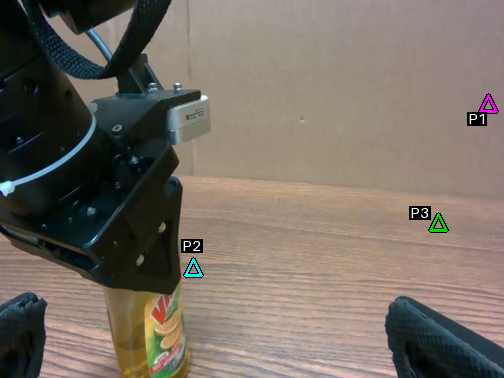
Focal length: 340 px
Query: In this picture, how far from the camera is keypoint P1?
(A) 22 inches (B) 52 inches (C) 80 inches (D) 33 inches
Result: (A) 22 inches
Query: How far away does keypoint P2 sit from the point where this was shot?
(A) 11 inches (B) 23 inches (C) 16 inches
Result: (C) 16 inches
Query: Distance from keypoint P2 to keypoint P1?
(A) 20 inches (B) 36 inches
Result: (A) 20 inches
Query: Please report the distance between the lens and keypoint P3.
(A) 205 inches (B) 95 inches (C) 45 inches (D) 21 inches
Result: (D) 21 inches
